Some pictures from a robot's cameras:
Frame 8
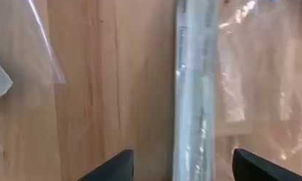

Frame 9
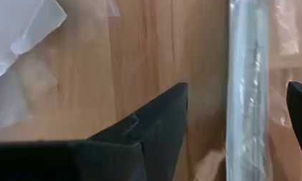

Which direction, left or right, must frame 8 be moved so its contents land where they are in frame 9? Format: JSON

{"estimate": "right"}

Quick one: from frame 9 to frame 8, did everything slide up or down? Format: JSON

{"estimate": "down"}

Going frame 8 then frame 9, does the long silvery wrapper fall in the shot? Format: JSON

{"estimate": "no"}

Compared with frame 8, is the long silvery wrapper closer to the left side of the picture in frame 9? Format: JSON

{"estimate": "no"}

